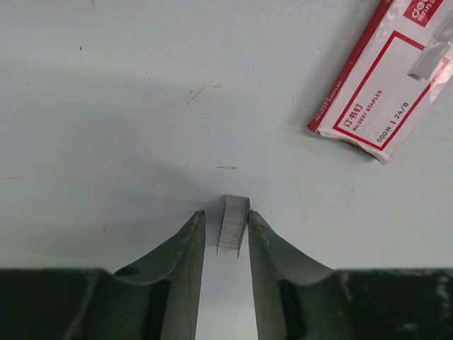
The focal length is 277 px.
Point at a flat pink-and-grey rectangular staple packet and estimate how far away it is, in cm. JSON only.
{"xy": [386, 78], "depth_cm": 11.4}
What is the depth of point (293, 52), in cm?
11.7
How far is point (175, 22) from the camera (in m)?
0.113
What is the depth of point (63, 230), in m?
0.160
